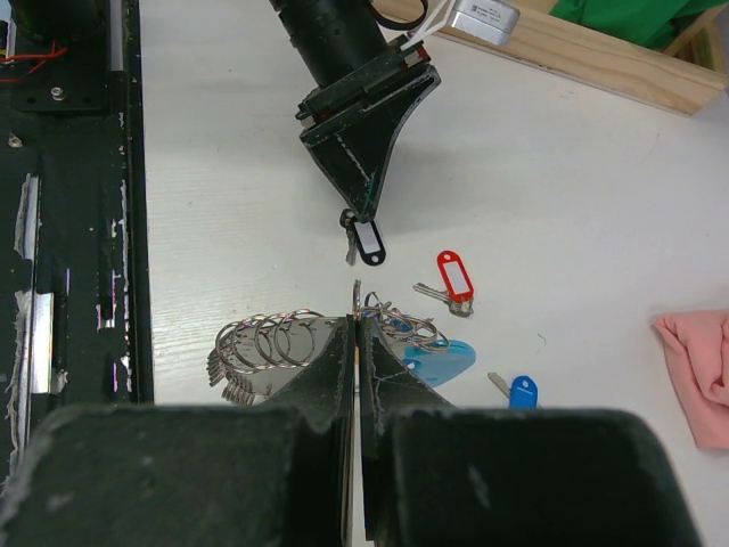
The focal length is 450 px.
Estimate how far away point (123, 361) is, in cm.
30.1
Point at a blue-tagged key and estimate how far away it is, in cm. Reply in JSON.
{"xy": [525, 393], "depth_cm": 34.7}
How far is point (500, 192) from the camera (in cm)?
42.8
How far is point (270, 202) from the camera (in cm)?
37.3
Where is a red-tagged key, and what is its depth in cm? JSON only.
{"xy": [459, 285], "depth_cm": 37.5}
